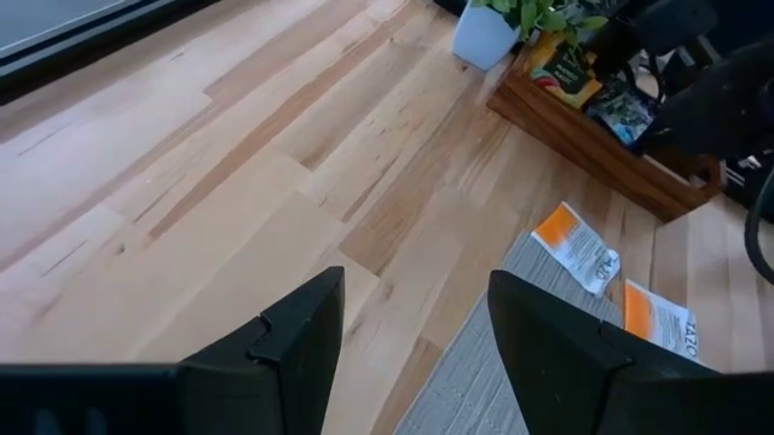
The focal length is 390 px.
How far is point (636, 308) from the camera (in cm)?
34.8
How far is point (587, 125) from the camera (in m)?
0.399
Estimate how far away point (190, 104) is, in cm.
30.8
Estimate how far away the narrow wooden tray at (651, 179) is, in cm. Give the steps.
Real size ~ 24.5 cm
Opposite edges: (502, 81), (707, 200)
Apparent size = sqrt((707 - 502)**2 + (200 - 81)**2) = 237 px
Distance = focal length * real size / apparent size = 390 * 24.5 / 237 = 40.3 cm
